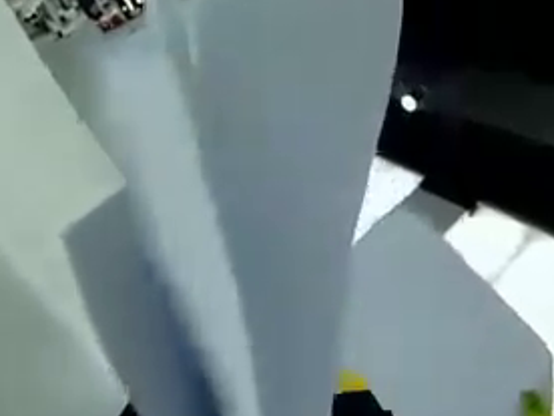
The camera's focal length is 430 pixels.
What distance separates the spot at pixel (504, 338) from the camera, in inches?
It's roughly 13.5 in from the lens.
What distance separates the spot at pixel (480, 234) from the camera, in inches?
It's roughly 125.6 in from the lens.
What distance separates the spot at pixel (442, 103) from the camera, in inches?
It's roughly 125.9 in from the lens.
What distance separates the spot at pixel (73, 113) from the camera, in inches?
It's roughly 31.9 in from the lens.
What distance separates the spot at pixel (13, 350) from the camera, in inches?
It's roughly 5.8 in from the lens.
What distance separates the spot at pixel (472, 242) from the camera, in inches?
It's roughly 125.2 in from the lens.
